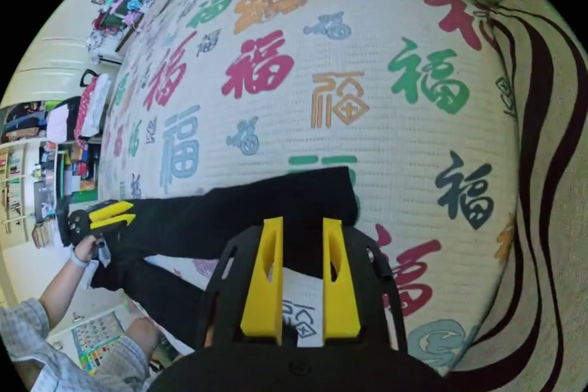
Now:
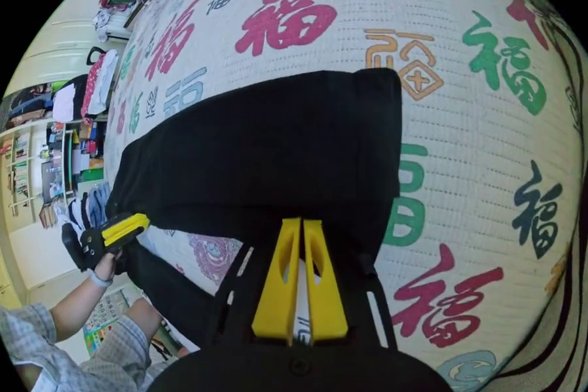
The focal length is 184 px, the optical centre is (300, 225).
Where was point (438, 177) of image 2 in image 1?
[366, 176]
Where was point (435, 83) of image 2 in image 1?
[362, 109]
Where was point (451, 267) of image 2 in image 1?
[389, 242]
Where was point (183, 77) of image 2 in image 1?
[179, 111]
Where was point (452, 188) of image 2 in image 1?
[378, 182]
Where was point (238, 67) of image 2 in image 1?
[224, 107]
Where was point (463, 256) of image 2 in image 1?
[398, 232]
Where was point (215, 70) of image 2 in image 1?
[206, 108]
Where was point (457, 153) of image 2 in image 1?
[379, 157]
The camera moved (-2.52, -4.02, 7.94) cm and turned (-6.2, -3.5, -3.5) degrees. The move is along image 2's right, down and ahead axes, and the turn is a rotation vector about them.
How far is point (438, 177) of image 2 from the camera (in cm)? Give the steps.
In image 1: (366, 176)
Lens distortion: too large to triangulate
Estimated depth ≈ 15.0 cm
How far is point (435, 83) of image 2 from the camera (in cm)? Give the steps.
In image 1: (362, 109)
Lens distortion: too large to triangulate
Estimated depth ≈ 12.4 cm
